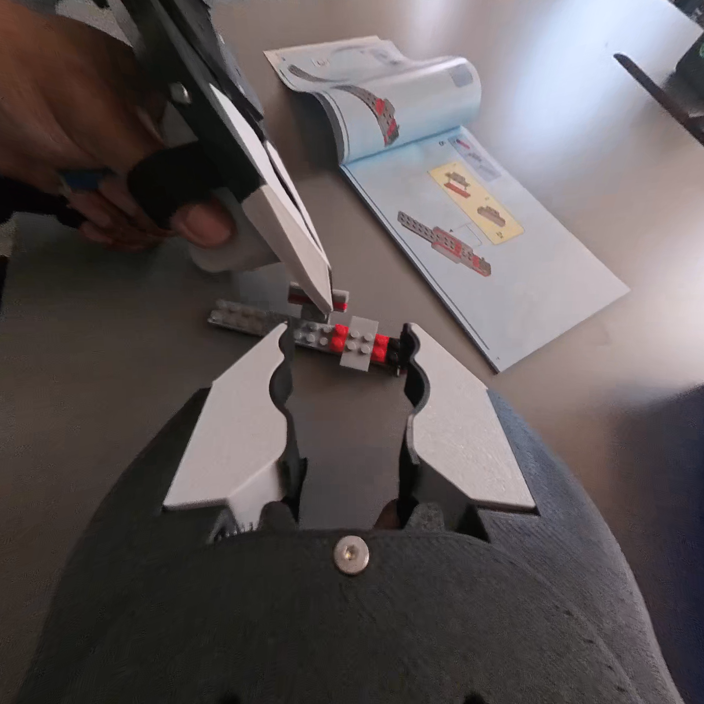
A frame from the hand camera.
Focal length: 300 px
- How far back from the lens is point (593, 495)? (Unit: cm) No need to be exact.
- 16 centimetres
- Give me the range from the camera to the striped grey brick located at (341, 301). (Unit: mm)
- 163 millimetres
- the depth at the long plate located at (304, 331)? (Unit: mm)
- 174 millimetres
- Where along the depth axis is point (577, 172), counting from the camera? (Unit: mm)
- 257 millimetres
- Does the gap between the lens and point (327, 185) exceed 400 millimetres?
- no
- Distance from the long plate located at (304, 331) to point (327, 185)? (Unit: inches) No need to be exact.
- 5 inches
